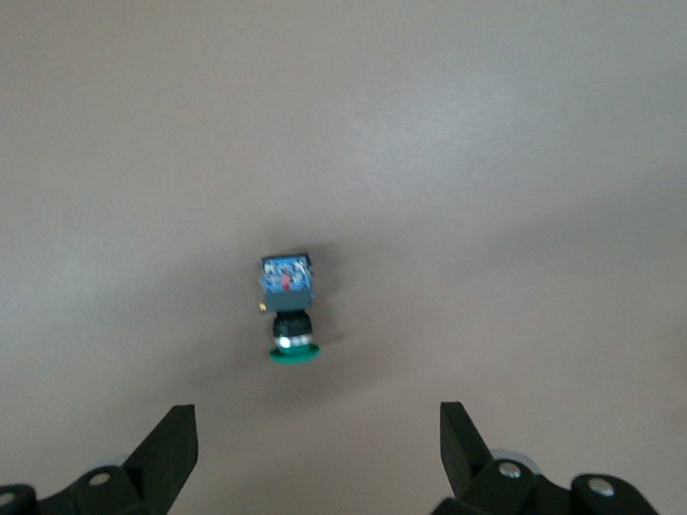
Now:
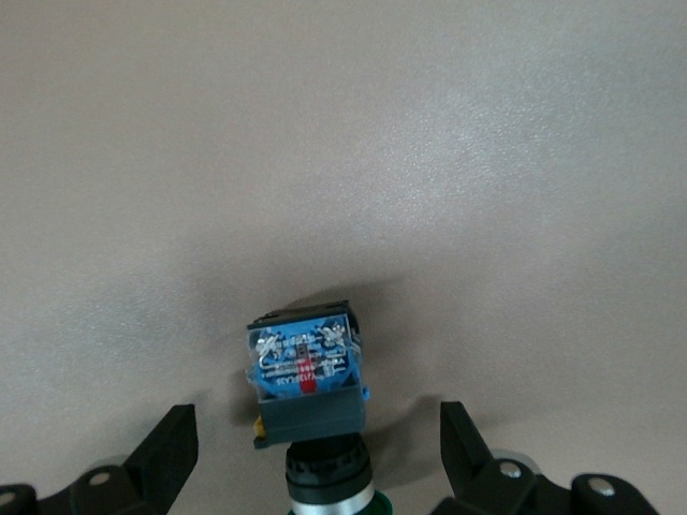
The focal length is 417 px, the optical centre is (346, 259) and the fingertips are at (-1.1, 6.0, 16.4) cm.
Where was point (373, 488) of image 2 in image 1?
[311, 337]
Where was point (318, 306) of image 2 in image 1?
[294, 253]
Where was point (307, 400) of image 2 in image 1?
[285, 293]
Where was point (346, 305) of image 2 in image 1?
[306, 253]
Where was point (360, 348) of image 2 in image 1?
[310, 273]
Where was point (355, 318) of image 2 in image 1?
[310, 259]
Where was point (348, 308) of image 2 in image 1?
[307, 254]
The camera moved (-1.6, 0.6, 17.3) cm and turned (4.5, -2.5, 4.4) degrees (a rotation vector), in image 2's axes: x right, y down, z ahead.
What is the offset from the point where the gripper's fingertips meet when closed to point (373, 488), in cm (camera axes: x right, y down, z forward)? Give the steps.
Same point in image 1: (311, 337)
Lens distortion: small
Without the rotation = (311, 337) rotated by (-4.5, 2.5, -4.4) degrees = (336, 373)
Disparity in y = 373 - 488 = -115 px
Pixels from centre = 373 - 259 = 114 px
Depth = (focal length × move down - pixels from centre × move ahead) / disparity = (417 × 0.6 - 114 × 17.3) / (-115) = (250.2 - 1972.2) / (-115) = -1722 / (-115) = 15.0 cm
Right of the camera = (x - centre x) × depth / focal length = (373 - 346) × 15.0 / 417 = 1.0 cm
Down from the camera = (y - centre y) × depth / focal length = (488 - 259) × 15.0 / 417 = 8.2 cm
From the fingertips = (right, down, depth) - fingertips = (1.0, 8.2, 15.0) - (-1.1, 6.0, 16.4) = (2.1, 2.2, -1.4) cm
Between the fingers? no
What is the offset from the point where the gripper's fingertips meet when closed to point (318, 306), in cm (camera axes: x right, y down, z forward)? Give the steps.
Same point in image 1: (294, 253)
Lens distortion: small
Without the rotation = (294, 253) rotated by (-4.5, 2.5, -4.4) degrees = (313, 289)
Disparity in y = 289 - 306 = -17 px
Pixels from centre = 289 - 259 = 30 px
Depth = (focal length × move down - pixels from centre × move ahead) / disparity = (417 × 0.6 - 30 × 17.3) / (-17) = (250.2 - 519) / (-17) = -268.8 / (-17) = 15.8 cm
Right of the camera = (x - centre x) × depth / focal length = (318 - 346) × 15.8 / 417 = -1.1 cm
Down from the camera = (y - centre y) × depth / focal length = (306 - 259) × 15.8 / 417 = 1.8 cm
From the fingertips = (right, down, depth) - fingertips = (-1.1, 1.8, 15.8) - (-1.1, 6.0, 16.4) = (0.0, -4.2, -0.6) cm
Between the fingers? no
